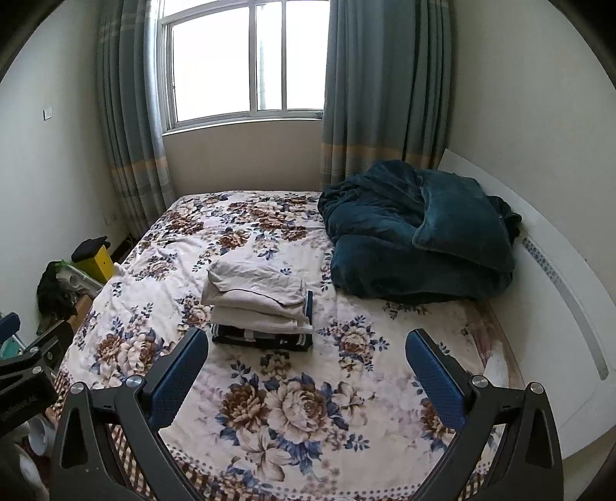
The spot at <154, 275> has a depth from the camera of 3.4 feet.
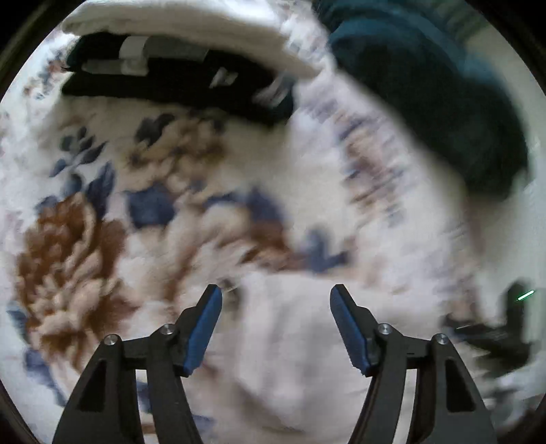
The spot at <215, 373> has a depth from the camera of 0.4 feet.
